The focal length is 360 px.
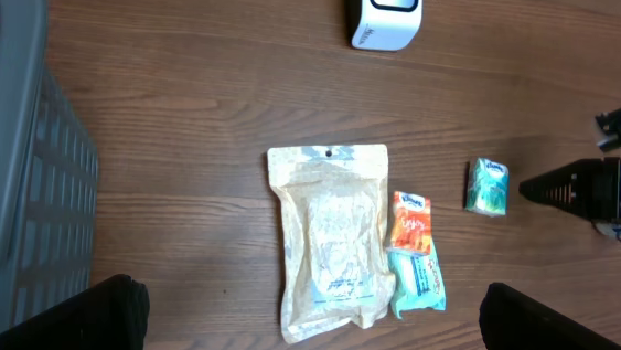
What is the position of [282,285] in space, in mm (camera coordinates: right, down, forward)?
(-34, 134, 438)

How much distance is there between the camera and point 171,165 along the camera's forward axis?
0.426 metres

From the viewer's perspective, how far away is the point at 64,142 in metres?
0.250

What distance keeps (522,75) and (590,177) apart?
0.874 feet

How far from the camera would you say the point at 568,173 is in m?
0.418

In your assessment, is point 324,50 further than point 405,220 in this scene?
Yes

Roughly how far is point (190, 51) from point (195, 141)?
119 mm

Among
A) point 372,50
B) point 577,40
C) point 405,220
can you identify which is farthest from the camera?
point 577,40

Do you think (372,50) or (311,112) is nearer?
(311,112)

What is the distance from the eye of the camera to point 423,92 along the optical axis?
21.19 inches

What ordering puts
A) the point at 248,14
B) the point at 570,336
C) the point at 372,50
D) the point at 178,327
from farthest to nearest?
1. the point at 372,50
2. the point at 248,14
3. the point at 178,327
4. the point at 570,336

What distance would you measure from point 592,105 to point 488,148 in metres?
0.255

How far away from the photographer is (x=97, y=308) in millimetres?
79

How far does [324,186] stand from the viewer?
0.443 meters

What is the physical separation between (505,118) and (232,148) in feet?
1.424

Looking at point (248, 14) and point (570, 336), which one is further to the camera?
point (248, 14)

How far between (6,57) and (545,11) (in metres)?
0.776

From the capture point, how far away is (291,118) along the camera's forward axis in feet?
1.563

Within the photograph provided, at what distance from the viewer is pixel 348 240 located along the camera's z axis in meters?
0.436

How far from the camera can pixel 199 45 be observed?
0.459m

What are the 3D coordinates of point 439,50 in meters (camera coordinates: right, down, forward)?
(0.203, -0.196, 0.560)

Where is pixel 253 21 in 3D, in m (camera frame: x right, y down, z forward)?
(-0.078, -0.209, 0.484)

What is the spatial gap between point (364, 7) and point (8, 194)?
17.16 inches
